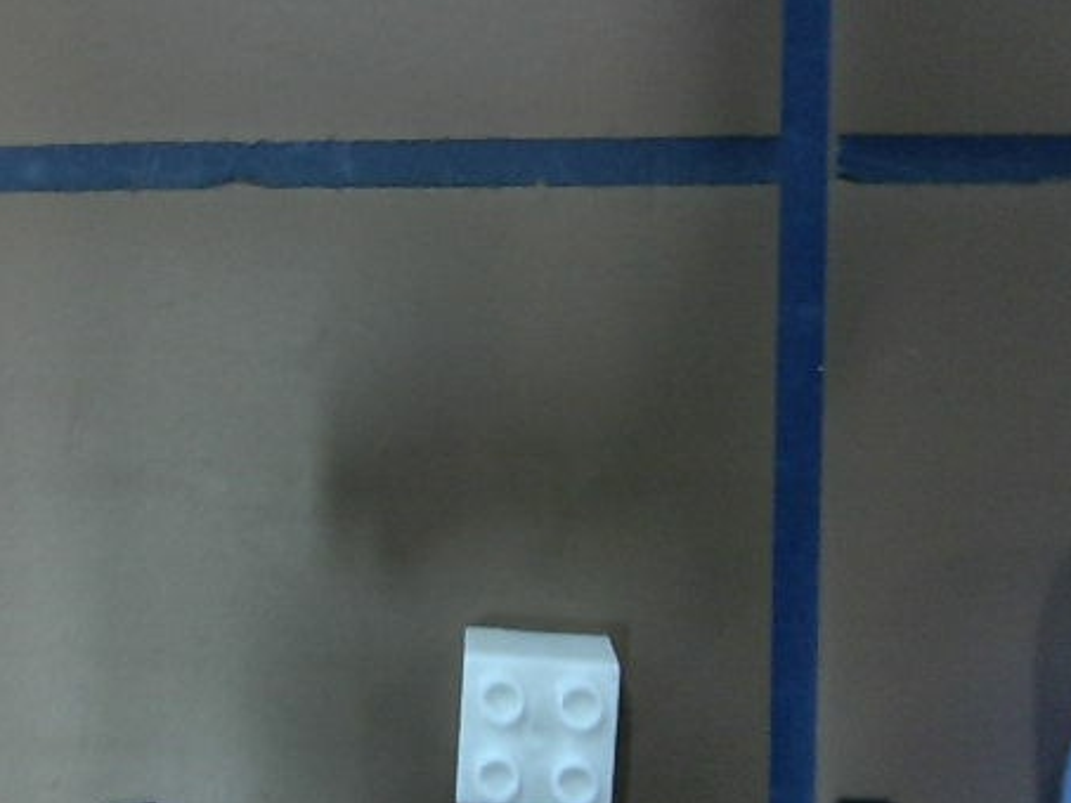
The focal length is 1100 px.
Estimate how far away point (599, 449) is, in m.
0.235
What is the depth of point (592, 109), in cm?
22.7
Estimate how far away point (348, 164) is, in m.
0.231
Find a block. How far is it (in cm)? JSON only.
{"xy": [540, 700], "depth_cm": 22.4}
